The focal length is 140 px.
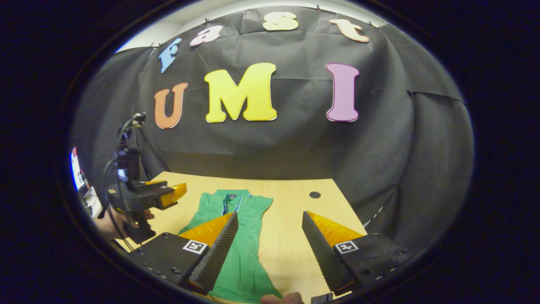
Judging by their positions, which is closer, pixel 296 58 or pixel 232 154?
pixel 296 58

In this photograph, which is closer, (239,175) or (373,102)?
(373,102)

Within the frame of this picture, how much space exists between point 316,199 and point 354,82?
0.627 m

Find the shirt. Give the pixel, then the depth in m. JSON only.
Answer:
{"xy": [242, 240], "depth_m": 0.336}

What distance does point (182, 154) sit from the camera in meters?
0.674

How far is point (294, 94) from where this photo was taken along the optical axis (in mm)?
507

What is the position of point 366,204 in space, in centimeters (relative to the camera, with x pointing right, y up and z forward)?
(55.6, -32.1, 58.1)

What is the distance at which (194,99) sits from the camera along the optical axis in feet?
1.824

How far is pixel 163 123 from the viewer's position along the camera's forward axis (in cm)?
61.6

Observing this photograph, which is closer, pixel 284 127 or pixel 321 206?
pixel 321 206

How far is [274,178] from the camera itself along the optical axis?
0.712m

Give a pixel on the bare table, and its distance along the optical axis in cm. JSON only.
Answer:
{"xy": [291, 236], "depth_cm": 36.0}

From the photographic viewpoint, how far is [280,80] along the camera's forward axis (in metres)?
0.489

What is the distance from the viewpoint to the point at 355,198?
607 mm

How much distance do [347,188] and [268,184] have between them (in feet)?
1.435

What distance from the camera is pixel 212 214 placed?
430mm

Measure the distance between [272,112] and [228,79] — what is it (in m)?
0.282

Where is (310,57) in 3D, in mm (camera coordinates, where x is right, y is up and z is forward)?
(179, 503, 425)

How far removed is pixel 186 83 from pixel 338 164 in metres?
0.966
